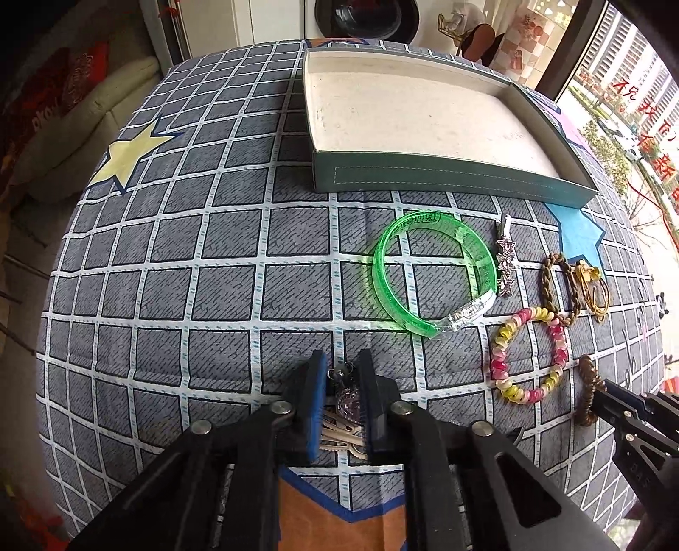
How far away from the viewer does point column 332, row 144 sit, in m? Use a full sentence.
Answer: The range from the camera to point column 332, row 144 is 0.179 m.
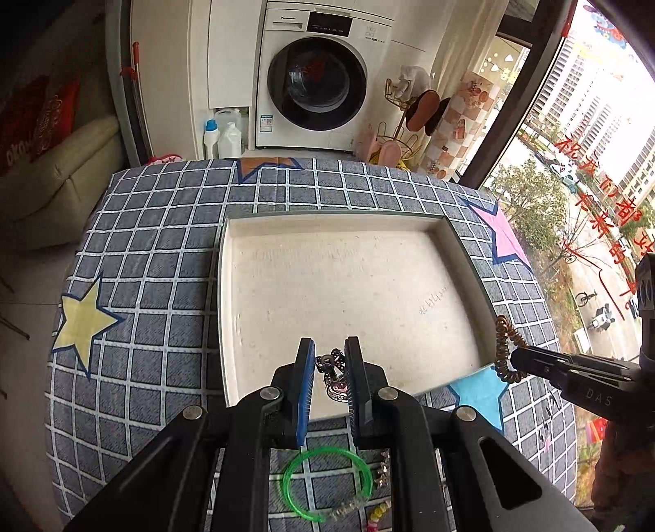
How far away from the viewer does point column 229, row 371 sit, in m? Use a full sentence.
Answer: The range from the camera to point column 229, row 371 is 0.184 m.
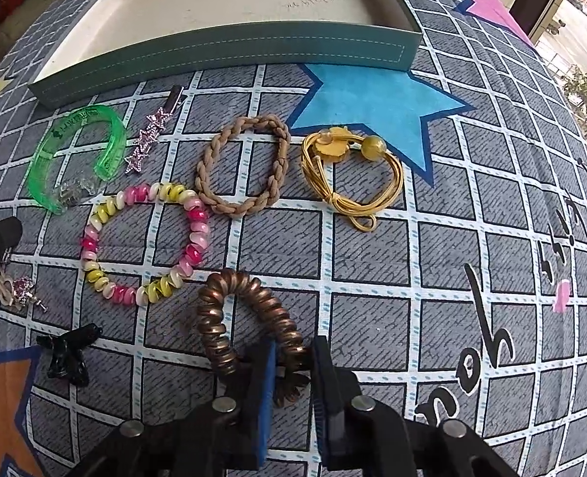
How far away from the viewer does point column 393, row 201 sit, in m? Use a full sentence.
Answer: The range from the camera to point column 393, row 201 is 0.148 m.
